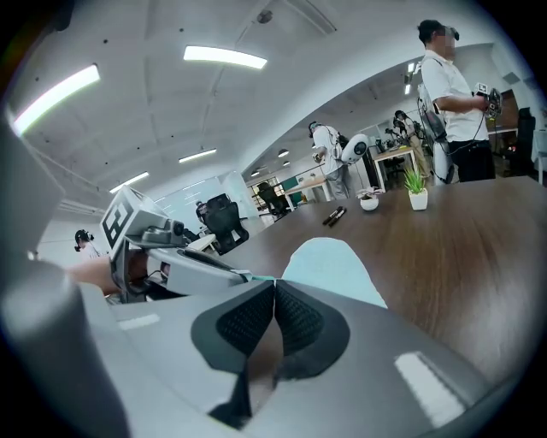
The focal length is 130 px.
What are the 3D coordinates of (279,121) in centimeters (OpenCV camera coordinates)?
(7.4, -236.4, 275.3)

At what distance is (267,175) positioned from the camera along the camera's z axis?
5.38m

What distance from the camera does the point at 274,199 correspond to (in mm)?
2896

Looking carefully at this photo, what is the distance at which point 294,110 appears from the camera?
2.35 m

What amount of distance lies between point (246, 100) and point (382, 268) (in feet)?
14.46

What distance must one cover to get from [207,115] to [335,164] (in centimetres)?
356.1

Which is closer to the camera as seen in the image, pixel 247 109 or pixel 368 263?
pixel 368 263

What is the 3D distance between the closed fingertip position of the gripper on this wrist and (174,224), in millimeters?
135

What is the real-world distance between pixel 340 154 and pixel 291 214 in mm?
1326

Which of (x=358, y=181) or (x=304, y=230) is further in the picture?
(x=358, y=181)

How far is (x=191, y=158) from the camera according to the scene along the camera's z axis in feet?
10.43

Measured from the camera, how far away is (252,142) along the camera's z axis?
12.251 ft

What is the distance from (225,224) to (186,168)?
3814 mm

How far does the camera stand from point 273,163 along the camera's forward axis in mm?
5190

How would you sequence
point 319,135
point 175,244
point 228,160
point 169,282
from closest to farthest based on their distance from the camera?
point 169,282 → point 175,244 → point 319,135 → point 228,160

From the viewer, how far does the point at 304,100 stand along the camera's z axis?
2.08m

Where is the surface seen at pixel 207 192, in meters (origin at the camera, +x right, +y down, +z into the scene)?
(-2.524, -0.913, 4.364)

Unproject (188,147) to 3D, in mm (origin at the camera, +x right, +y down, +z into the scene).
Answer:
(-2988, -2368, 3594)

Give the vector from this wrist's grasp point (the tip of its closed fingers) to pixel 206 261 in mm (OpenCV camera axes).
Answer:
(-78, 2, 36)

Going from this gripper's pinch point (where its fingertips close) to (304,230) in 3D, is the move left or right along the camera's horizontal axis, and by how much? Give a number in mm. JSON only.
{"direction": "right", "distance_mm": 118}

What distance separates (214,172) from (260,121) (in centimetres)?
253.0

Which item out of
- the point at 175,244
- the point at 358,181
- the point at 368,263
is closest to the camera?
the point at 175,244

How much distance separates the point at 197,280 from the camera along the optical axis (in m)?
0.10

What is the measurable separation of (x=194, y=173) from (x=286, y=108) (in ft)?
12.10

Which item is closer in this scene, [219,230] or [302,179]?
[219,230]

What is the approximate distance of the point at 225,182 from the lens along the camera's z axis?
4.73 m

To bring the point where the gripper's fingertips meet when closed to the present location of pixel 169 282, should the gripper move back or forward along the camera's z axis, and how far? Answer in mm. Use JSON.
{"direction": "back", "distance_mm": 19}
